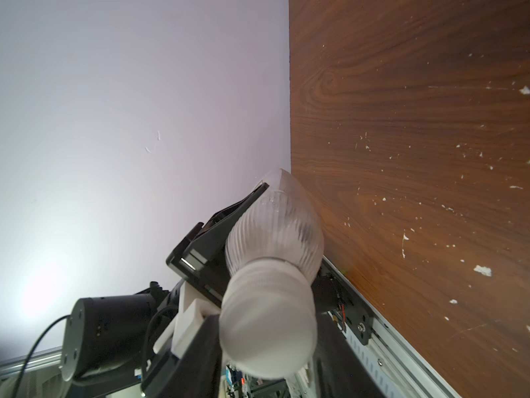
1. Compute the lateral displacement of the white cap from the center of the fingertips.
right by 0.3 centimetres
